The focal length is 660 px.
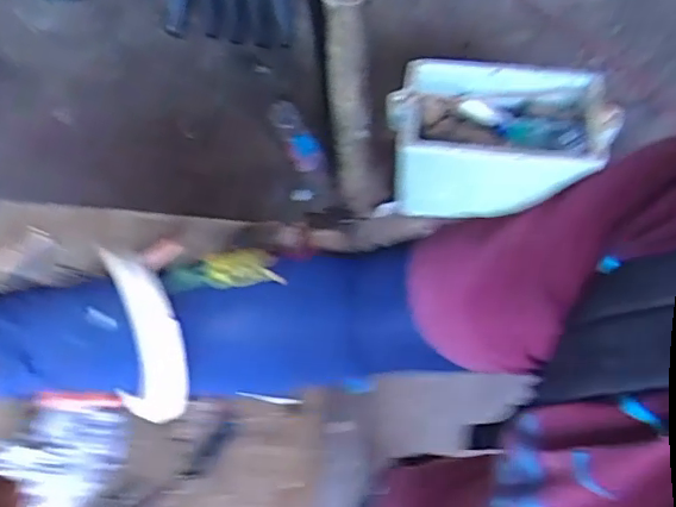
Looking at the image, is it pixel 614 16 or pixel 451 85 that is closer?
pixel 451 85

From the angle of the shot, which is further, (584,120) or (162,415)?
(584,120)

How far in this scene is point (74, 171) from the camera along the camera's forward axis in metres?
1.809

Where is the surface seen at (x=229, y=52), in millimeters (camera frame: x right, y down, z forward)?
(-295, -544, 1795)

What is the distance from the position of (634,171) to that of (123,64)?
65.54 inches

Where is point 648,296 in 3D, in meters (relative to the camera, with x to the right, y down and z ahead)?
(0.124, 0.017, 0.265)

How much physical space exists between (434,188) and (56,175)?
1.042 meters

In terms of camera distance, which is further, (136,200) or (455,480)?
(136,200)

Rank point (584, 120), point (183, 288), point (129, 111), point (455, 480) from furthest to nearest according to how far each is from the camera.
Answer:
point (129, 111) > point (584, 120) > point (455, 480) > point (183, 288)

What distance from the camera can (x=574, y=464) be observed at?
27.7 centimetres

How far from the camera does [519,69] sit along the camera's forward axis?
4.688 feet

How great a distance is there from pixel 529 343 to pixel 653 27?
5.635 feet

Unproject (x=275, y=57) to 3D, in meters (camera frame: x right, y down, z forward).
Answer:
(-0.167, -0.523, 1.768)

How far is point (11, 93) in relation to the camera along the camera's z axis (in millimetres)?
1690

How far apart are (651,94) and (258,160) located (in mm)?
1042

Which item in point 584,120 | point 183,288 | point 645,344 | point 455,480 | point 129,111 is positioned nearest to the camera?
point 645,344

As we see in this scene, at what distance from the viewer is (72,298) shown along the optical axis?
0.324 m

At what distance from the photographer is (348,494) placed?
2.730 feet

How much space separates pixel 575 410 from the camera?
0.946 feet

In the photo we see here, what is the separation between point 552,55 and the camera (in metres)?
1.786

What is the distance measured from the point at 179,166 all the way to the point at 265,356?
1.523m

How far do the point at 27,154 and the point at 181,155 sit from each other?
0.393 metres

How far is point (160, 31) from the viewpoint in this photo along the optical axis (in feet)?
5.892
